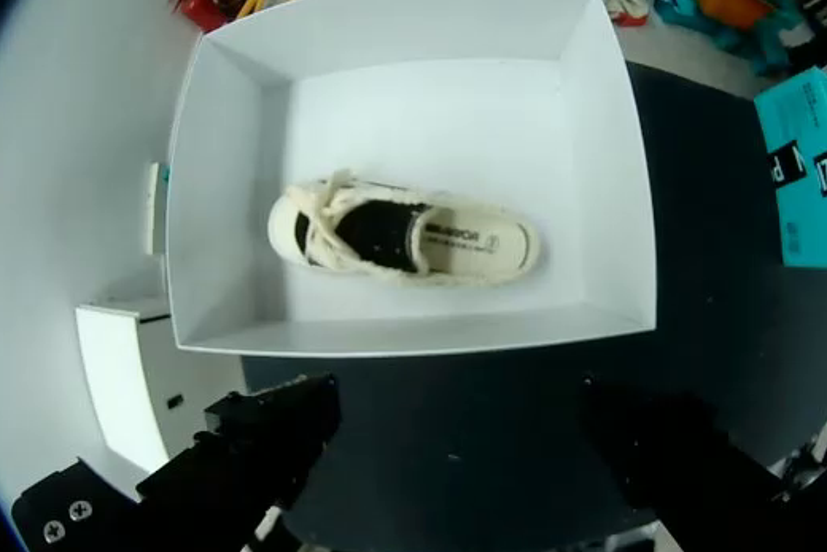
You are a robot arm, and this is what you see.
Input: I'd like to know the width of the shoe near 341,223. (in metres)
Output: About 0.073 m.
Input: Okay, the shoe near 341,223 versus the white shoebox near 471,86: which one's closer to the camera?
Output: It's the shoe.
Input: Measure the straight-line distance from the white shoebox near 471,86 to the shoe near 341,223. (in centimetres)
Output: My estimate is 21.1 cm.
